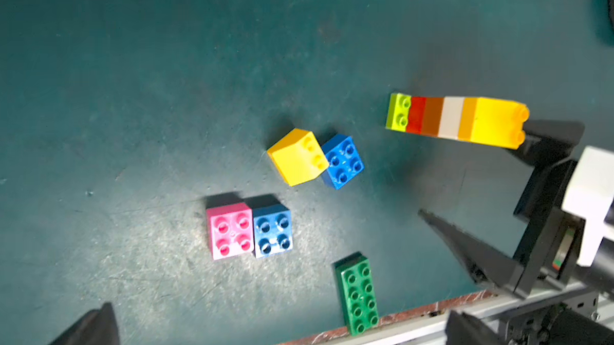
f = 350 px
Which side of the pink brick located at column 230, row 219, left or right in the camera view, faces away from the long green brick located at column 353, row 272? left
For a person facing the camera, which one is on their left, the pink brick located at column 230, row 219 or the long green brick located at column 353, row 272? the long green brick
